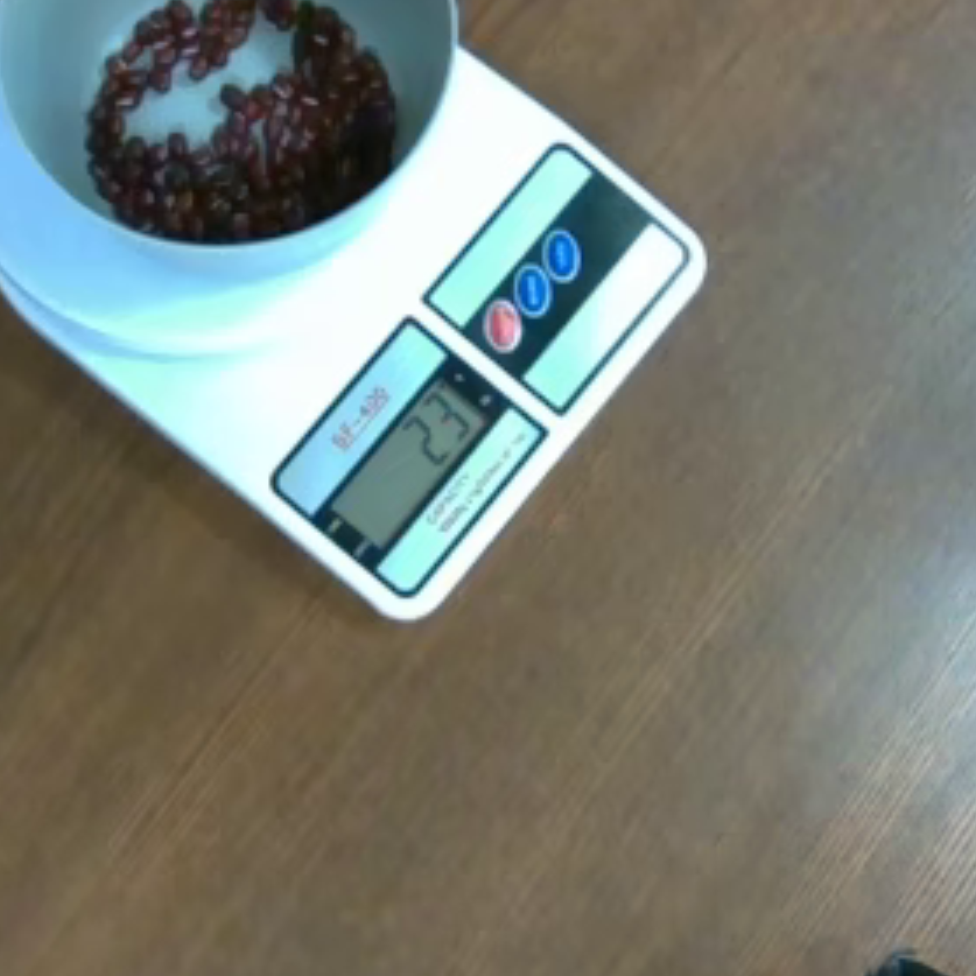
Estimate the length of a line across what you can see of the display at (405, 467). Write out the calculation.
Physical span ≈ 5.1 cm
Edges: (357, 527), (464, 398)
Span in the image = sqrt((464 - 357)^2 + (527 - 398)^2) = 168 px
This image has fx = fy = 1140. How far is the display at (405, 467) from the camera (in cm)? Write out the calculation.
Depth = focal length * physical span / span in the image = 1140 * 5.1 / 168 = 34.6 cm
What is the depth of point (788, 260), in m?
0.37
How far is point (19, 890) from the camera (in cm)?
34.4
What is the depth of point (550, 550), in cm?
35.5
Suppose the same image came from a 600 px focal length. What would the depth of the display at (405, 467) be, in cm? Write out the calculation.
Depth = focal length * physical span / span in the image = 600 * 5.1 / 168 = 18.2 cm
